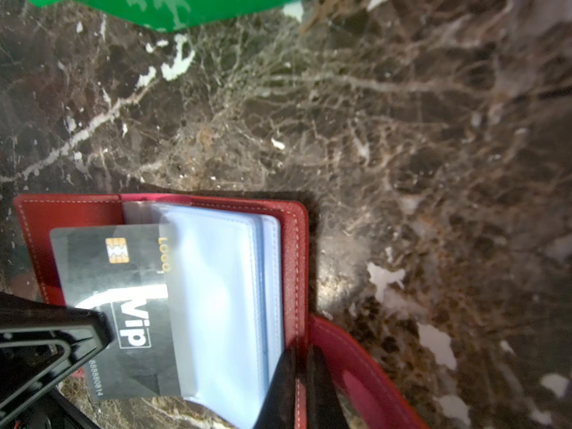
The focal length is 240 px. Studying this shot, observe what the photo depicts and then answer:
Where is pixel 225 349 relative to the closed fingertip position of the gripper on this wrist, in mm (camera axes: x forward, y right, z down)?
(10, -30, 0)

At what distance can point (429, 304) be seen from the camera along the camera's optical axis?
0.237ft

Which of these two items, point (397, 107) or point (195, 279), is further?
point (195, 279)

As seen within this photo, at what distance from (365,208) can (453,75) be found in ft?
0.14

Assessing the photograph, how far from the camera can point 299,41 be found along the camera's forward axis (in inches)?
3.23

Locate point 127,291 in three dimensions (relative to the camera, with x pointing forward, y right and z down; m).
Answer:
(0.114, -0.073, 0.033)

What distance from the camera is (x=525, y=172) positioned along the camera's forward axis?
0.06 metres

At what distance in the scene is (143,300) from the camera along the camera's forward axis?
114mm

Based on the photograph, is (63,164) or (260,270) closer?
(260,270)

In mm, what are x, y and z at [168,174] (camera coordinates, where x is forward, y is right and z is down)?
(122, -57, -18)

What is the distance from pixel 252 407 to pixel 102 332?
0.08 metres

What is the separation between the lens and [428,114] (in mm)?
67

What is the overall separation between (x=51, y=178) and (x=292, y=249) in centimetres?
19.9

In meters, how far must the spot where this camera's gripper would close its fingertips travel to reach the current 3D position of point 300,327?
0.01

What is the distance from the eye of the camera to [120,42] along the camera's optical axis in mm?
126

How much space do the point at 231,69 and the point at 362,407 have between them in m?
0.13

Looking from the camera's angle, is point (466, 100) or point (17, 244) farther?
point (17, 244)

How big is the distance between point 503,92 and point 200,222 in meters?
0.10

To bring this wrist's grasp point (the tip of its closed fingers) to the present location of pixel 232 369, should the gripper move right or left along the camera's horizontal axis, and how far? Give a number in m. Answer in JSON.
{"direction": "left", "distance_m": 0.027}

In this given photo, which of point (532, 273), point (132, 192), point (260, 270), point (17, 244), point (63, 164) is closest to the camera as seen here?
point (532, 273)

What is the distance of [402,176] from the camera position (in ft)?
0.23

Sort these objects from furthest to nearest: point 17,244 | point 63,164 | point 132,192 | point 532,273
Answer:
point 17,244, point 63,164, point 132,192, point 532,273

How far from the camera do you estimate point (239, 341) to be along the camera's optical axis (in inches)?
3.82

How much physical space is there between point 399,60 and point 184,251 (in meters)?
0.10

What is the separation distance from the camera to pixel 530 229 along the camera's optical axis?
2.30 inches

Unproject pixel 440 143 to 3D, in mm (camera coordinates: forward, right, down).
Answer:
(66, 44, -19)

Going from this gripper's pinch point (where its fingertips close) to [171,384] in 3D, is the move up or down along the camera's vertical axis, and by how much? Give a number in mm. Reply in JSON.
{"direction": "down", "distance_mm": 25}
